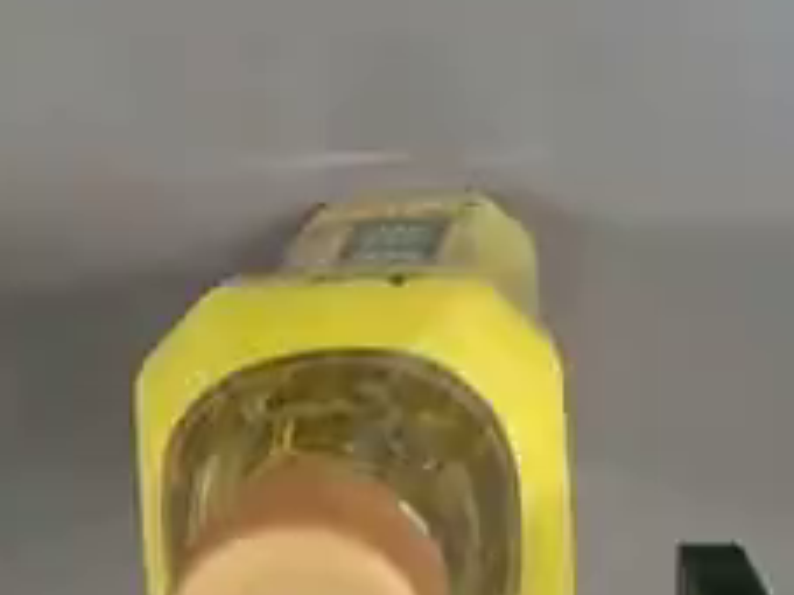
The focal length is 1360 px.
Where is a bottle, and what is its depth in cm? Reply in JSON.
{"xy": [351, 414], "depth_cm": 16.3}
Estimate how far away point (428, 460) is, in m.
0.161
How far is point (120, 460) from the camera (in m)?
0.346
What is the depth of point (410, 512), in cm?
14.6
